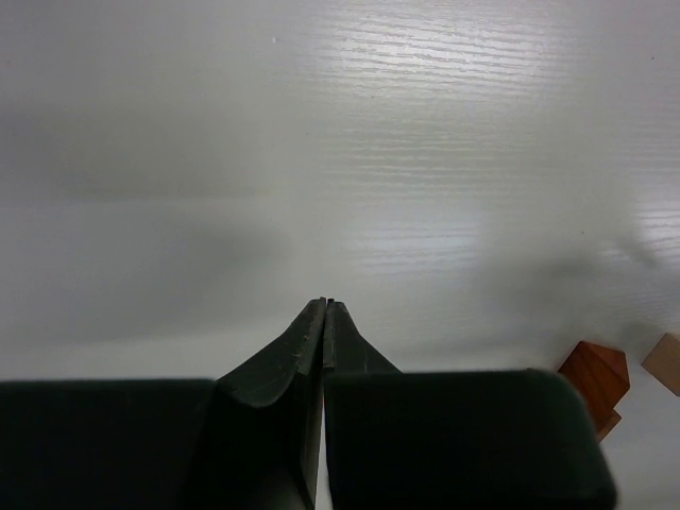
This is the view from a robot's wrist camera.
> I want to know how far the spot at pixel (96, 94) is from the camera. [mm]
about 156 mm
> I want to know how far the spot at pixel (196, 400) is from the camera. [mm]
about 33 mm
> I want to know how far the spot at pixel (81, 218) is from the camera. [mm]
about 176 mm
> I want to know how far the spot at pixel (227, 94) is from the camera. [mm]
about 165 mm
